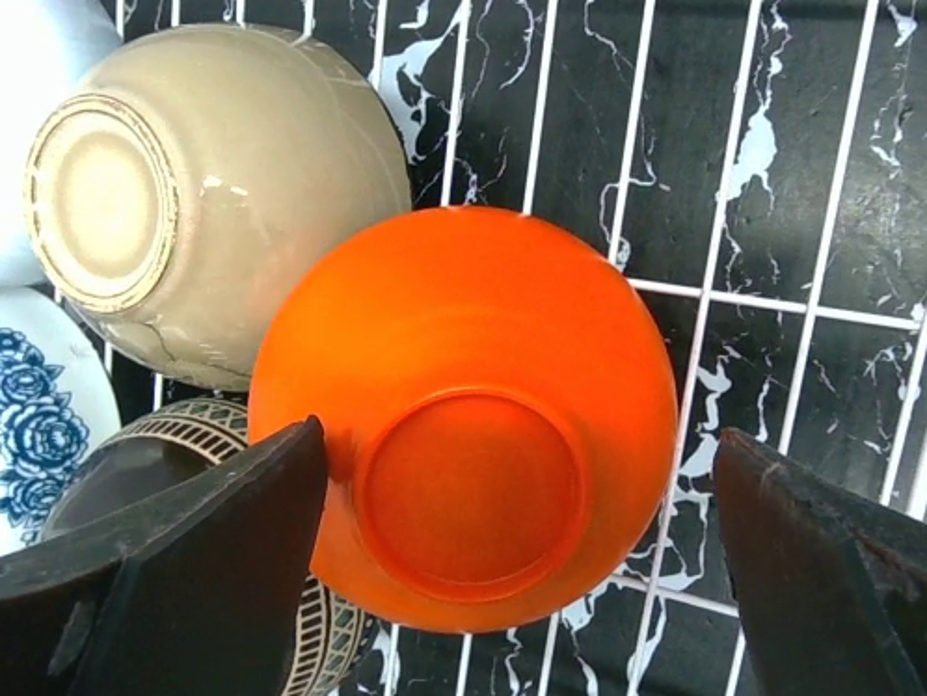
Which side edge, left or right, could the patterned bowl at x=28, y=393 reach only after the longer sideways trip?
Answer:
right
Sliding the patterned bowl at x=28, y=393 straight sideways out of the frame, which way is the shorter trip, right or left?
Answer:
left
